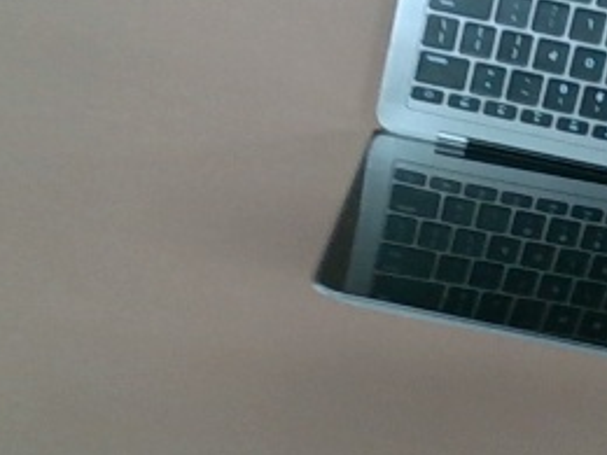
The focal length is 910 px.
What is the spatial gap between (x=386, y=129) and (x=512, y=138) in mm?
65

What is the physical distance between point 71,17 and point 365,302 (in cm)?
27.5

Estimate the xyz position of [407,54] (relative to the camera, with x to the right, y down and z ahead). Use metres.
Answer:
(0.052, -0.087, 0.448)

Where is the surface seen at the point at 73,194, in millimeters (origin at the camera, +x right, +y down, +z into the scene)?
(-121, -18, 500)

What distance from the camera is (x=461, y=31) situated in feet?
1.450

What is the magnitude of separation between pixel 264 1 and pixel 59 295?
197 mm

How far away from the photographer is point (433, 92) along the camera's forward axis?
0.451 metres

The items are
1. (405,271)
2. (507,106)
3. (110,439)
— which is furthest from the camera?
(110,439)

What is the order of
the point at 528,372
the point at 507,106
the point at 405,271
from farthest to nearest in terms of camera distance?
the point at 528,372 → the point at 507,106 → the point at 405,271

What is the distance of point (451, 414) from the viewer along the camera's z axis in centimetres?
50.2

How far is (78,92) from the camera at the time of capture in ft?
1.589

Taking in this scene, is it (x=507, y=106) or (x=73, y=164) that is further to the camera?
(x=73, y=164)

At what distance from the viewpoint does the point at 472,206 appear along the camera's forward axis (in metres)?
0.377

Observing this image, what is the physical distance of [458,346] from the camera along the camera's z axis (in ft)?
1.612

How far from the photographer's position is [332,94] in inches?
18.32

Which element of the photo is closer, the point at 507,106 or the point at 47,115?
the point at 507,106

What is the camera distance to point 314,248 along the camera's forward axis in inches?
19.21

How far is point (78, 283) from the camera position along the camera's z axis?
0.513 m

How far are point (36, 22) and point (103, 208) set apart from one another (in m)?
0.102

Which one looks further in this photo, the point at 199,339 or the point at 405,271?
the point at 199,339

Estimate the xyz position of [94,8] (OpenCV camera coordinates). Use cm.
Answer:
(-10.5, -11.2, 47.1)

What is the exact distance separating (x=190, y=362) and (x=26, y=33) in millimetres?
195

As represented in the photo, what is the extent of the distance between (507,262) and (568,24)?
17.0 centimetres
